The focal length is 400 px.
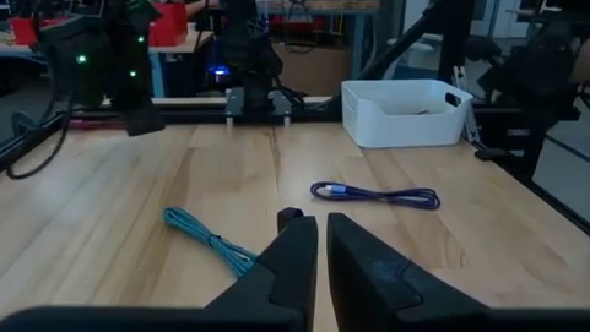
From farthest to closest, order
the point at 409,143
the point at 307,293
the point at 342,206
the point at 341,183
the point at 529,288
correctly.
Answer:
the point at 409,143, the point at 341,183, the point at 342,206, the point at 529,288, the point at 307,293

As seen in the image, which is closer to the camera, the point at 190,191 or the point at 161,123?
the point at 190,191

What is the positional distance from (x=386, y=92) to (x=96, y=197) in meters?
0.522

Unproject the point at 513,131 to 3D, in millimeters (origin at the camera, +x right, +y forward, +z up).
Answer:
(435, 791, 68)

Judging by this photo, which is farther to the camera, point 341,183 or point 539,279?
point 341,183

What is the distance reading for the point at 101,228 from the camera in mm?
429

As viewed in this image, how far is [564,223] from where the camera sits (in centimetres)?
45.1

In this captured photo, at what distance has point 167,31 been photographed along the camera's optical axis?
6.801ft

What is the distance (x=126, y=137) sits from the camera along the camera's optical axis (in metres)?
0.686

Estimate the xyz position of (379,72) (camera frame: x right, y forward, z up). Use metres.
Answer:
(0.162, 0.765, 0.179)

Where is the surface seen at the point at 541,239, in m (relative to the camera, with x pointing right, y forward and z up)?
(0.262, 0.422, -0.078)

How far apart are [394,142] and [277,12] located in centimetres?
186.2

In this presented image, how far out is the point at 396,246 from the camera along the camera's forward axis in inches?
16.02

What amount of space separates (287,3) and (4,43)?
1.521m

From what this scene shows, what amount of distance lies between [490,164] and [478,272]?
0.912 feet

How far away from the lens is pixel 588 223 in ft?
1.462

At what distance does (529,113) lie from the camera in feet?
2.576

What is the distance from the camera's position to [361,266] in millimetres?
75

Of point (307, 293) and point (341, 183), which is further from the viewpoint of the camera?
point (341, 183)

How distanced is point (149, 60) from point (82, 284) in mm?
340

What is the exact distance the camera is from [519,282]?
14.19 inches

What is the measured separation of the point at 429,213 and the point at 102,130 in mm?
580

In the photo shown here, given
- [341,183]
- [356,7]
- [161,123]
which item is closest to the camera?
[341,183]
